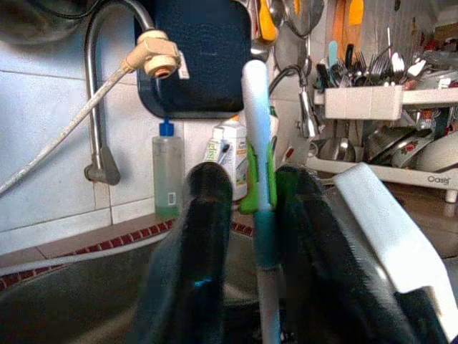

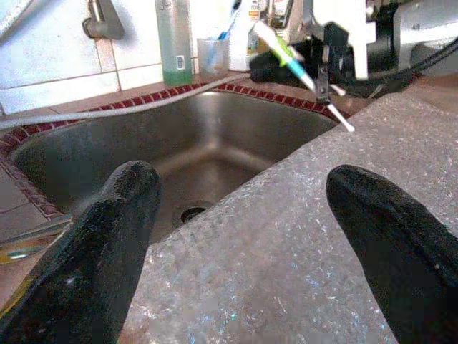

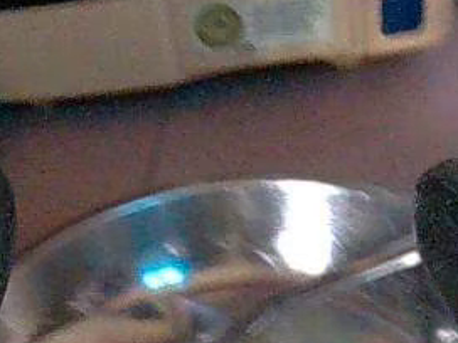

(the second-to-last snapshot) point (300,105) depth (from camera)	50.8 cm
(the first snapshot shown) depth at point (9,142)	42.0 cm
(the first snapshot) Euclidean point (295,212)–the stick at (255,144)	2.7 cm
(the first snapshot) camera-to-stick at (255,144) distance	9.2 cm
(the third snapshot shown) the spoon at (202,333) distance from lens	18.3 cm
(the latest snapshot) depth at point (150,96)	33.0 cm
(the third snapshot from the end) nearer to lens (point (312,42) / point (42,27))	point (42,27)
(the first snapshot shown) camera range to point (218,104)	65.0 cm
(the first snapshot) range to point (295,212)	7.5 cm
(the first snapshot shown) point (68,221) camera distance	49.6 cm
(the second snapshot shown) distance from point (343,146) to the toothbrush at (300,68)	8.0 cm
